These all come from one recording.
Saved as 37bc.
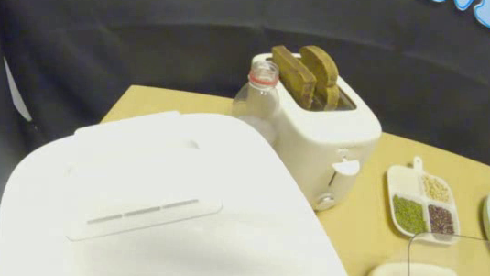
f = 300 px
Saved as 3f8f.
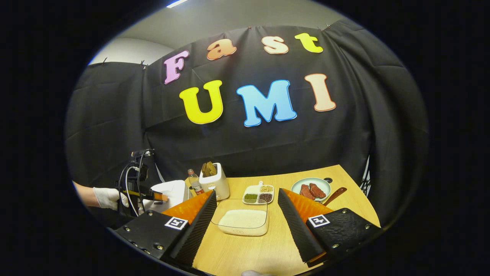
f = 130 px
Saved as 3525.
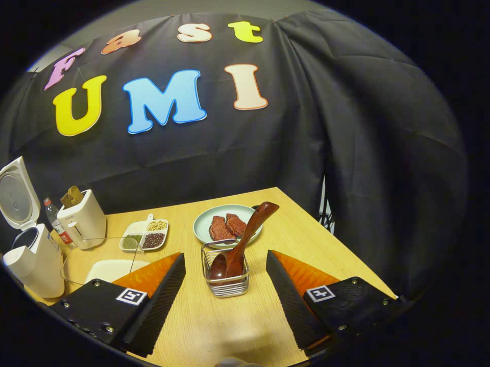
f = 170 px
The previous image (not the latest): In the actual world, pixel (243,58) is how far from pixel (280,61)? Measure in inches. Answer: 10.2 inches.
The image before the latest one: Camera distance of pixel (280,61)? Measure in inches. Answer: 25.8 inches.
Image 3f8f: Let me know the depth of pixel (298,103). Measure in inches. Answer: 28.3 inches.
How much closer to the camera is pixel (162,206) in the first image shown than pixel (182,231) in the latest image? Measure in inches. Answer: 9.3 inches.
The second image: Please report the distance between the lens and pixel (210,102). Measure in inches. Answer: 31.1 inches.
